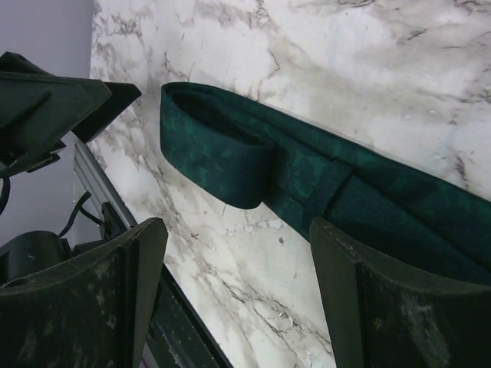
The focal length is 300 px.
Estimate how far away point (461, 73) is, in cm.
12.5
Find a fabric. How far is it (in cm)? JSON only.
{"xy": [249, 153], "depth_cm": 17.8}
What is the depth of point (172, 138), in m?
0.215
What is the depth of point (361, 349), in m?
0.081
